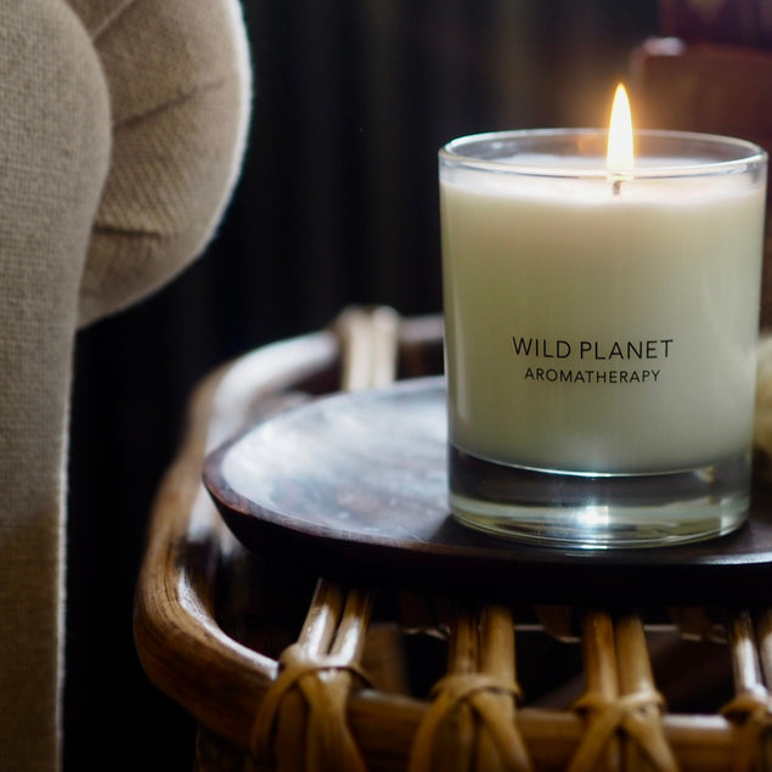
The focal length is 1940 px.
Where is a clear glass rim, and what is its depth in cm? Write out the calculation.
Location: (579, 135)
Endpoints: (440, 150), (766, 155)
Apparent span = √((766 − 440)² + (155 − 150)²) = 326 px
Physical span ≈ 8.3 cm
Depth = focal length × physical span ÷ apparent span = 1940 × 8.3 ÷ 326 = 49.4 cm
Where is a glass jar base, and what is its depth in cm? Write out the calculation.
Location: (599, 505)
Endpoints: (451, 500), (748, 507)
Apparent span = √((748 − 451)² + (507 − 500)²) = 297 px
Physical span ≈ 7.1 cm
Depth = focal length × physical span ÷ apparent span = 1940 × 7.1 ÷ 297 = 46.4 cm
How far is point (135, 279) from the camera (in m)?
0.551
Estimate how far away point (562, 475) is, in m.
0.461
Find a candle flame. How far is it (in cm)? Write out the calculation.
Location: (620, 133)
Endpoints: (619, 170), (621, 83)
Apparent span = √((621 − 619)² + (170 − 83)²) = 87 px
Physical span ≈ 2.2 cm
Depth = focal length × physical span ÷ apparent span = 1940 × 2.2 ÷ 87 = 49.1 cm
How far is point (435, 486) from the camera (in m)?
0.515
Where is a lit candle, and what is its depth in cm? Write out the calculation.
Location: (601, 332)
Endpoints: (601, 544), (623, 95)
Apparent span = √((623 − 601)² + (544 − 95)²) = 450 px
Physical span ≈ 10.6 cm
Depth = focal length × physical span ÷ apparent span = 1940 × 10.6 ÷ 450 = 45.7 cm
